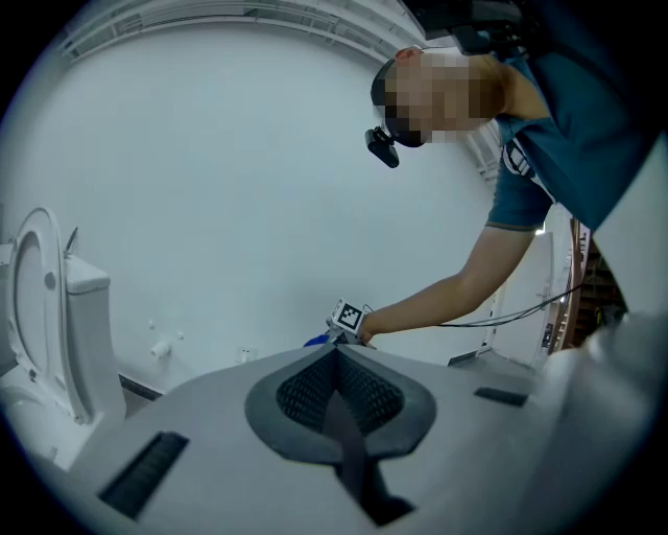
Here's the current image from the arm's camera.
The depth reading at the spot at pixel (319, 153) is 0.634 metres.
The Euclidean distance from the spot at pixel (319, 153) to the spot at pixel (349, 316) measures 0.706 metres.
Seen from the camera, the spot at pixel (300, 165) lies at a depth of 0.607 metres.
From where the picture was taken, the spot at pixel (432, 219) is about 0.931 metres away.
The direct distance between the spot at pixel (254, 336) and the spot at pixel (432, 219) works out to 1.210 metres.
